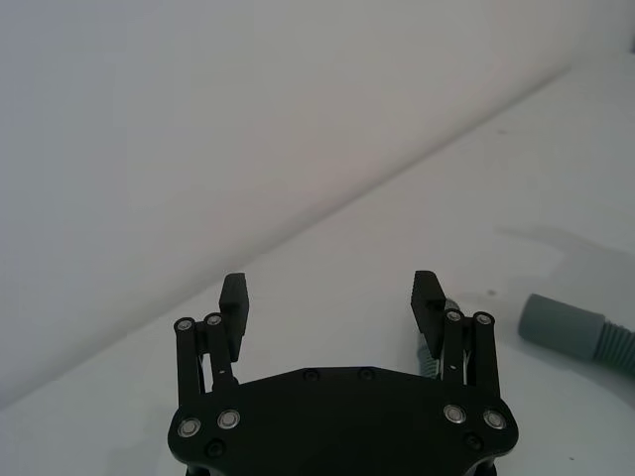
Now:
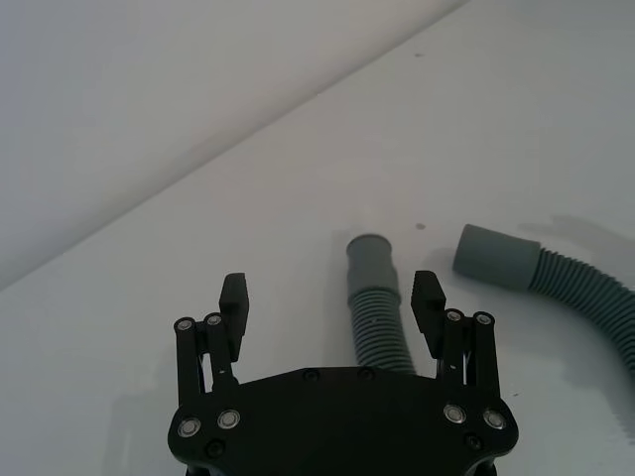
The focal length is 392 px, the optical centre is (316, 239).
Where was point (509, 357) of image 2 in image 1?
[569, 422]
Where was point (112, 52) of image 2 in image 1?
[242, 145]
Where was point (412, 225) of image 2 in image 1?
[483, 290]
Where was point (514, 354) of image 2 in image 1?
[575, 419]
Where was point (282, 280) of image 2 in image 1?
[362, 332]
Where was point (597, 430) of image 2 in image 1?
out of view
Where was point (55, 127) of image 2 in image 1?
[197, 201]
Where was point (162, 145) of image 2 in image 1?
[271, 214]
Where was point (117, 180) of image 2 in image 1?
[235, 242]
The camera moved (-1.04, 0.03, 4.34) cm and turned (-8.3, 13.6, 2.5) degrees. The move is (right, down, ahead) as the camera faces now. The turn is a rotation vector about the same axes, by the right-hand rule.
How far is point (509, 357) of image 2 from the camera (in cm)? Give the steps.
In image 1: (569, 422)
Lens distortion: small
With the camera's turn undone = (569, 422) rotated by (8.3, -13.6, -2.5) degrees = (449, 334)
Parallax in x = 449 − 509 = -60 px
Pixels from centre = 449 − 316 = 133 px
Depth = (focal length × move right − pixels from centre × move ahead) / parallax = (392 × (-1.04) − 133 × 4.34) / (-60) = (-407.68 − 577.22) / (-60) = -984.9 / (-60) = 16.4 cm
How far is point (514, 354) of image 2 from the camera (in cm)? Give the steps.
In image 1: (575, 419)
Lens distortion: small
With the camera's turn undone = (575, 419) rotated by (8.3, -13.6, -2.5) degrees = (454, 331)
Parallax in x = 454 − 514 = -60 px
Pixels from centre = 454 − 316 = 138 px
Depth = (focal length × move right − pixels from centre × move ahead) / parallax = (392 × (-1.04) − 138 × 4.34) / (-60) = (-407.68 − 598.92) / (-60) = -1006.6 / (-60) = 16.8 cm
